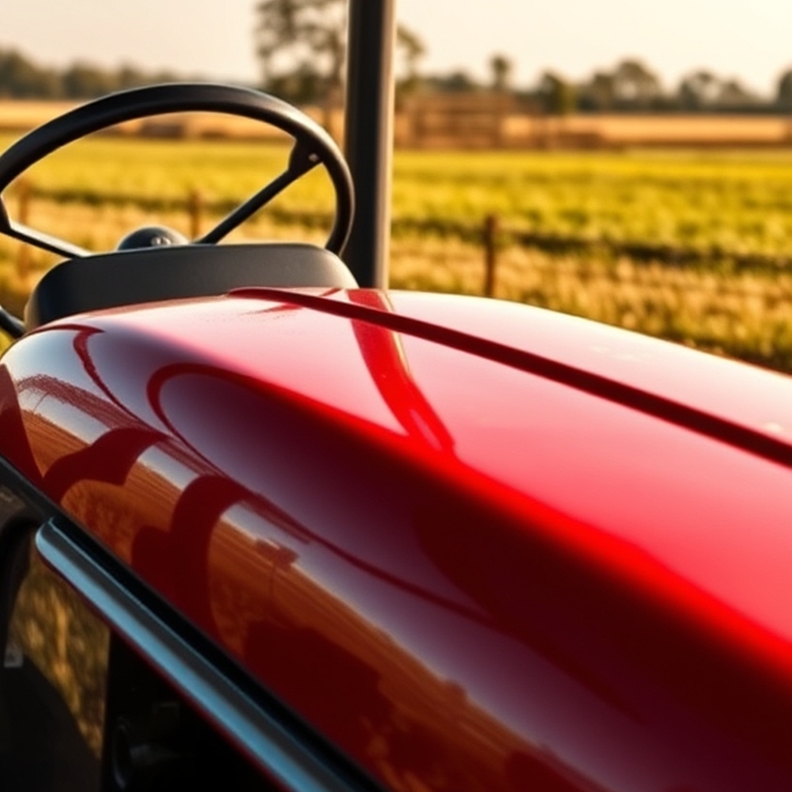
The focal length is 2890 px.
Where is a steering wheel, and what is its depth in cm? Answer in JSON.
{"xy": [115, 115], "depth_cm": 293.6}
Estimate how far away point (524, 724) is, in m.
1.869
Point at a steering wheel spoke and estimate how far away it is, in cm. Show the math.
Location: (264, 194)
Edge pixels: (199, 244), (316, 152)
Apparent size = √((316 - 199)² + (244 - 152)²) = 149 px
True size ≈ 16.1 cm
Distance = focal length · true size / apparent size = 2890 · 16.1 / 149 = 312.3 cm
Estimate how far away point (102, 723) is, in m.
2.373
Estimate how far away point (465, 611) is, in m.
1.937
